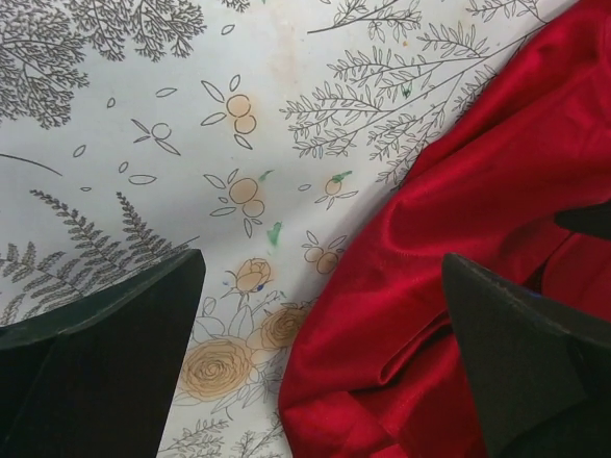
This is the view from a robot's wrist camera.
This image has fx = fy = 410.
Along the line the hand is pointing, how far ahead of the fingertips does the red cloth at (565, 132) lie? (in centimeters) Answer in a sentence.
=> Measured along the approach axis, the fingertips are short of the red cloth at (565, 132) by 10.9 cm.
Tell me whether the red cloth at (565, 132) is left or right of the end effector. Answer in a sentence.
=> To reach the red cloth at (565, 132), the hand has to go right.
